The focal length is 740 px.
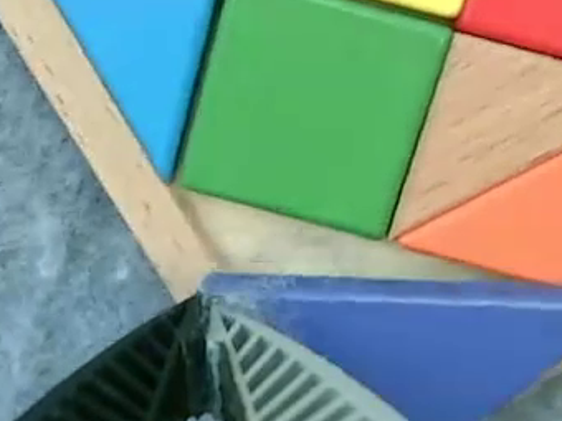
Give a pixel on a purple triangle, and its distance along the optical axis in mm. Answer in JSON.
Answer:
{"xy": [432, 334], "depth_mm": 123}

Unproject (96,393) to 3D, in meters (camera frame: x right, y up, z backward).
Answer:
(-0.025, -0.025, -0.100)

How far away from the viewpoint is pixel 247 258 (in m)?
0.13

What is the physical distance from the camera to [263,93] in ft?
0.39

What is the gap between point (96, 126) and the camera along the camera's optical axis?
0.12 m

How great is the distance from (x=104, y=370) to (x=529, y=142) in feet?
0.24

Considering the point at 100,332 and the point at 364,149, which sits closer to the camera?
the point at 364,149

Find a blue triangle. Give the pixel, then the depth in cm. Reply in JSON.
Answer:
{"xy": [126, 2], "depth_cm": 11.7}

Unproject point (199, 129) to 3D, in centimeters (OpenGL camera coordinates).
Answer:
(-1.3, 1.3, -12.2)

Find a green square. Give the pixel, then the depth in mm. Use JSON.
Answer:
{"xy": [314, 99], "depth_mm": 119}

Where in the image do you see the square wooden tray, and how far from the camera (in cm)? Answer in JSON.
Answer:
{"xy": [76, 103], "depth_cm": 12.2}

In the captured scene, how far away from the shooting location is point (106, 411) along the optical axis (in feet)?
0.32

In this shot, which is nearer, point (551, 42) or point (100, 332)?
point (551, 42)

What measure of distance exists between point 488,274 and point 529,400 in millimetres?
30

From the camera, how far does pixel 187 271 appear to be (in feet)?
0.42

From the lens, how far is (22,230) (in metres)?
0.14

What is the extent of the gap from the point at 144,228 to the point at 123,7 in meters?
0.04

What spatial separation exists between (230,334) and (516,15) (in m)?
0.07

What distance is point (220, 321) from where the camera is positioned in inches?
4.74

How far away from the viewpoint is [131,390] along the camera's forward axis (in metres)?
0.10
